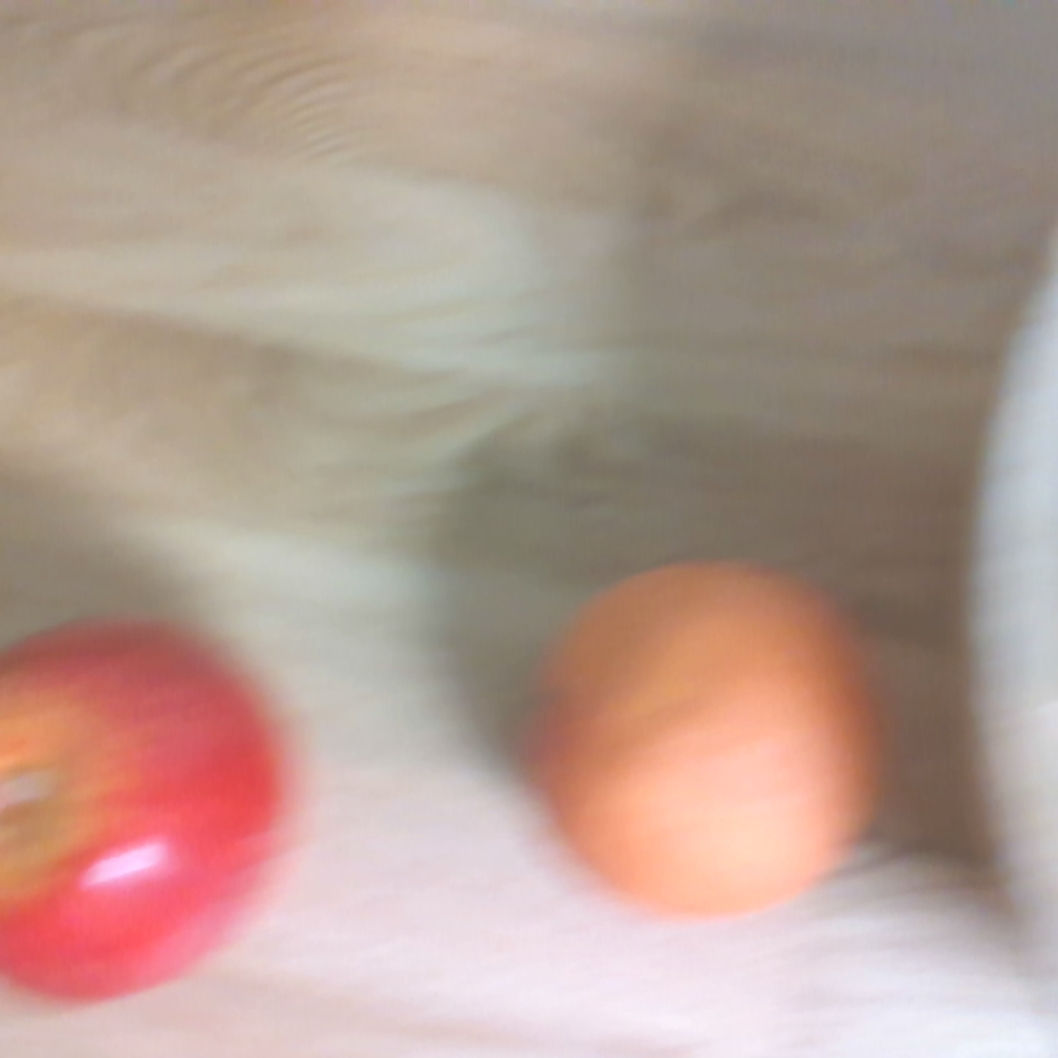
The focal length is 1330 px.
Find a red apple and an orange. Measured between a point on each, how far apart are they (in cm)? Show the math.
Red apple: at (95, 803), depth: about 26.1 cm
Orange: at (708, 737), depth: about 26.9 cm
Difference in the image plane: about 12.1 cm
Depth difference = 26.9 - 26.1 = 0.8 cm
Total distance = sqrt(difference in the image plane^2 + depth difference^2) = sqrt(12.1^2 + 0.8^2) = 12.1 cm
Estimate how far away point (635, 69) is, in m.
0.369
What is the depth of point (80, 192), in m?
0.357
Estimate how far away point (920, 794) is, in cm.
33.2
